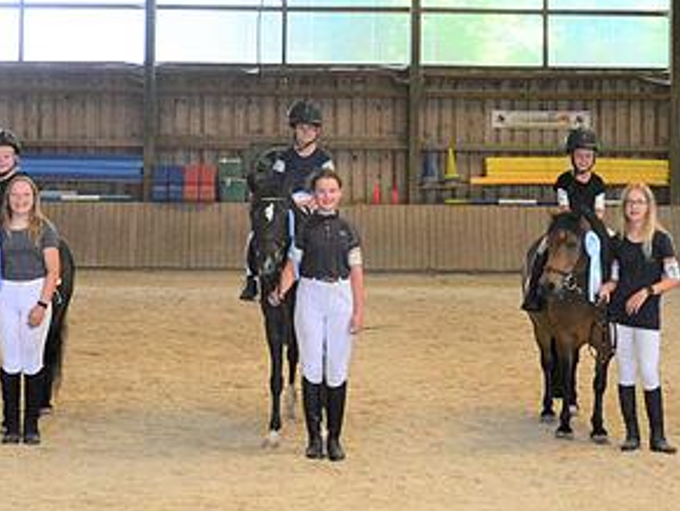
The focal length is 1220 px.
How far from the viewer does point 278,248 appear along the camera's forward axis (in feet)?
23.7

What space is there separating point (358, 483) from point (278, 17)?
57.6ft

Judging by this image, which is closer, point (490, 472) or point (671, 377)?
point (490, 472)

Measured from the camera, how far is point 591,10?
23.4 m

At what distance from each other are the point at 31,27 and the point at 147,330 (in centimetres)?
1156

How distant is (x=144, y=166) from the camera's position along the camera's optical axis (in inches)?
910

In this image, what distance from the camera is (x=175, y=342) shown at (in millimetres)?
12338

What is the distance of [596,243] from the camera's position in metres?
7.40

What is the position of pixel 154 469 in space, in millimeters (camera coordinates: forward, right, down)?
(6743, -1009, 1160)

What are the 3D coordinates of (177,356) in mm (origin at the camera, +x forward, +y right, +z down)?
(11320, -1487, 923)

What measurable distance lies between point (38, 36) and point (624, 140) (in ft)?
37.3

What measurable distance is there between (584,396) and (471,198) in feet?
47.1

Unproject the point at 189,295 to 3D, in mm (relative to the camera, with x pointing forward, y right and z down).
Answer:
(17688, -2161, 567)

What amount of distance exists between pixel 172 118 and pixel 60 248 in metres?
15.8

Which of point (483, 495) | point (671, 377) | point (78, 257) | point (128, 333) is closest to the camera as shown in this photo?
point (483, 495)

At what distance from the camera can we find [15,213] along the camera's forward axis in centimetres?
732

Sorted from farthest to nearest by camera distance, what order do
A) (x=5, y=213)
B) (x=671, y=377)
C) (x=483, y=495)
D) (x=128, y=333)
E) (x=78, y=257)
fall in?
(x=78, y=257)
(x=128, y=333)
(x=671, y=377)
(x=5, y=213)
(x=483, y=495)

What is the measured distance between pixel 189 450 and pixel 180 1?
17.0 m

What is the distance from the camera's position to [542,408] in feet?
27.9

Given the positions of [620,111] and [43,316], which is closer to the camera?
[43,316]

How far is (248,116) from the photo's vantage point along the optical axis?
23287 mm

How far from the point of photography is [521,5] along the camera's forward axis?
917 inches

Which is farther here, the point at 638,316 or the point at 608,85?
the point at 608,85
